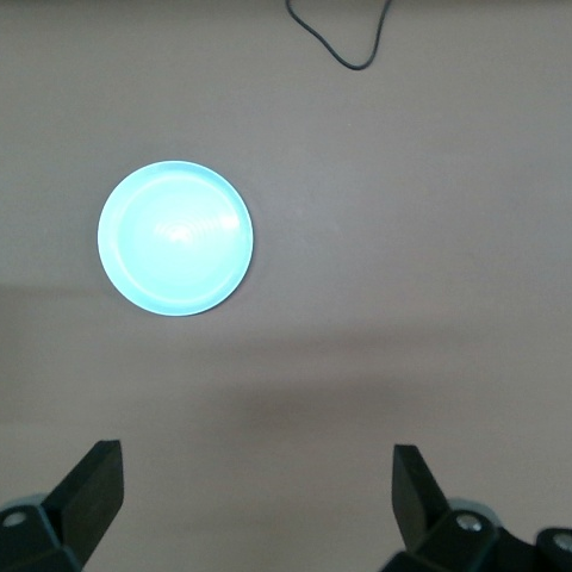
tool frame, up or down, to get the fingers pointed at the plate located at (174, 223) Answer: Up.
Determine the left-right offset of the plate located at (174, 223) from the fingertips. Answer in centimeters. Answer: Left by 12.9 cm.
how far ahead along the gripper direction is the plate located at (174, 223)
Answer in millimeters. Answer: 412 mm.
